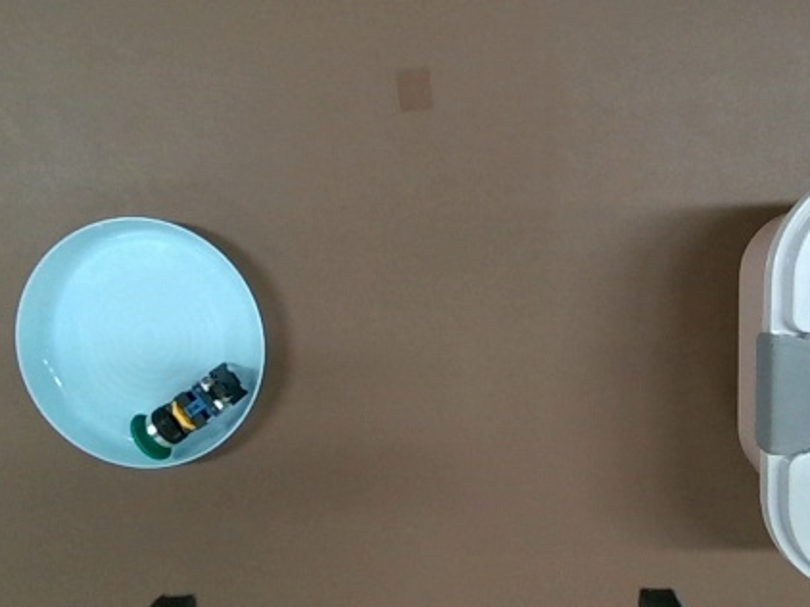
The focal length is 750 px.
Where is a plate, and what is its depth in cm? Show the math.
Pixel: (133, 306)
Opposite edges: (49, 252), (229, 432)
Span in the image = √((229 − 49)² + (432 − 252)²) = 255 px
Actual span ≈ 18.6 cm
Depth = focal length × actual span / span in the image = 750 × 18.6 / 255 = 54.7 cm
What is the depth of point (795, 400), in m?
0.393
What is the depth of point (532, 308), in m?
0.545
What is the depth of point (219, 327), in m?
0.553
